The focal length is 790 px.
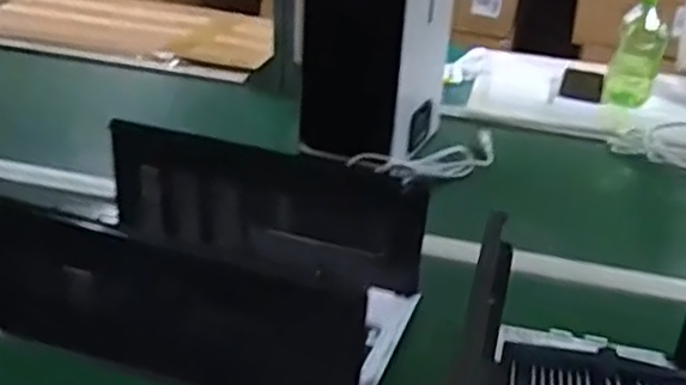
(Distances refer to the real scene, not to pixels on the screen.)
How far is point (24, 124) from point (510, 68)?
37.77 inches

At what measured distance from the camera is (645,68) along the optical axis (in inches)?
51.10

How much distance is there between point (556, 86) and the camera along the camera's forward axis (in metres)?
1.399

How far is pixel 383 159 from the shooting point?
1033mm

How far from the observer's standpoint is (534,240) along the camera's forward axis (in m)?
1.311

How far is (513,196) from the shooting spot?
4.062ft

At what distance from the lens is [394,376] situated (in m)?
0.697

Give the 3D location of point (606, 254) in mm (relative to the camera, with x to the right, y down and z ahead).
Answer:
(483, 113, 1409)

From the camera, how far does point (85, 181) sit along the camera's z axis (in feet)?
3.226

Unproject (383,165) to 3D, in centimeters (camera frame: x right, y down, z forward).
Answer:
(5.5, -3.5, 103.1)

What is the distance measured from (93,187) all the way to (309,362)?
0.363 m

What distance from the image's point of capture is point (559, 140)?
1.212m

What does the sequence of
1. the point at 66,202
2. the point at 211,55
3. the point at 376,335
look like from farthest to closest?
the point at 211,55 > the point at 66,202 > the point at 376,335

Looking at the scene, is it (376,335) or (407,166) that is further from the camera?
(407,166)

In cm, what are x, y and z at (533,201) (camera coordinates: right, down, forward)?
(31.0, 1.5, 126.2)

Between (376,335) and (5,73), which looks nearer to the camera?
(376,335)

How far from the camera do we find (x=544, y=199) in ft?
4.169

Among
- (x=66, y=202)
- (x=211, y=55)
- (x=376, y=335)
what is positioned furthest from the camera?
(x=211, y=55)

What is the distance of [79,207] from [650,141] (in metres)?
0.786

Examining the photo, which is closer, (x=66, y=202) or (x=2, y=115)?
(x=66, y=202)

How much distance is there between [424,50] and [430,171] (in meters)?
0.161

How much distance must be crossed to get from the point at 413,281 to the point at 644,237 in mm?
776

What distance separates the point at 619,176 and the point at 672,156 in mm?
220
